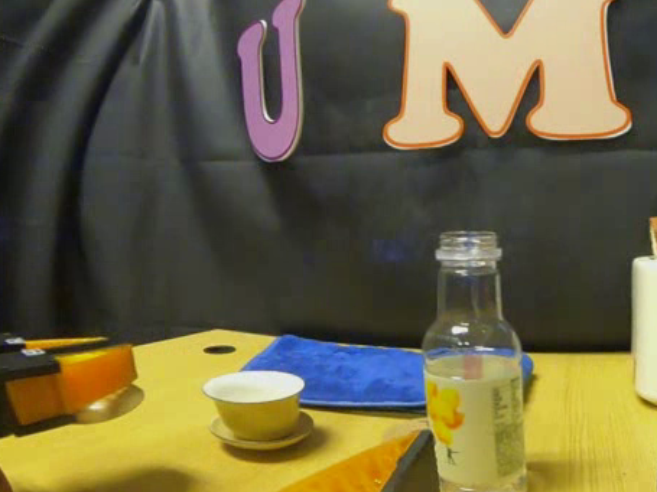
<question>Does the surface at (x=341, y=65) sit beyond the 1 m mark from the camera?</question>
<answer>no</answer>
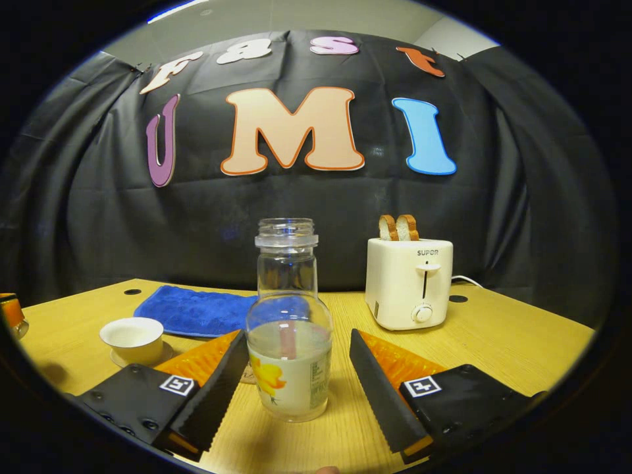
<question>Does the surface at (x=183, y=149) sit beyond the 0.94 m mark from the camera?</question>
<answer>no</answer>
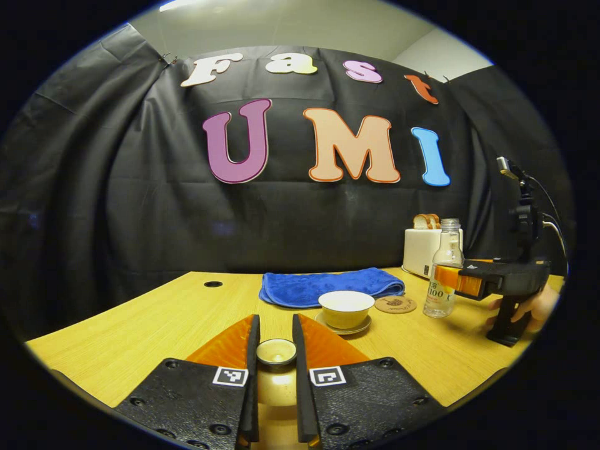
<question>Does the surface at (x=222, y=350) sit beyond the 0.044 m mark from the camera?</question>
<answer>yes</answer>
